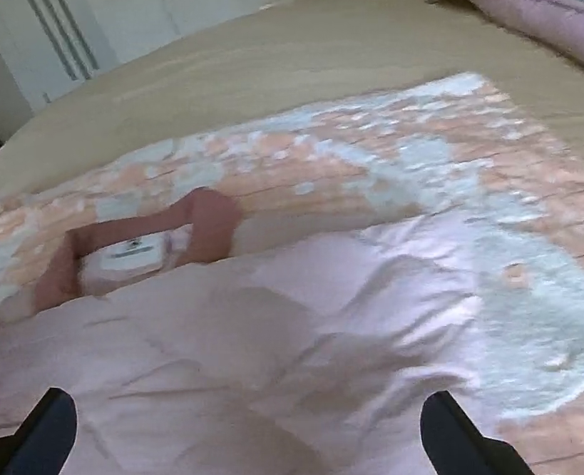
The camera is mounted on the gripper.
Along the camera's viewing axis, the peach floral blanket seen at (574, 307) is 26.8 centimetres out.
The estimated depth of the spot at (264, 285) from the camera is 29.7 centimetres.
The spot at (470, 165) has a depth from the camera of 42.4 centimetres.
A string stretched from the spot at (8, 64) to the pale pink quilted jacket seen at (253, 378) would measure 350.3 centimetres.
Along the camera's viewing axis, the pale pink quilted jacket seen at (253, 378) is 25.2 centimetres out.
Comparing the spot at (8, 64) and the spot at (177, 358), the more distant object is the spot at (8, 64).
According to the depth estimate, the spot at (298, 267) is 29.8 centimetres from the camera.
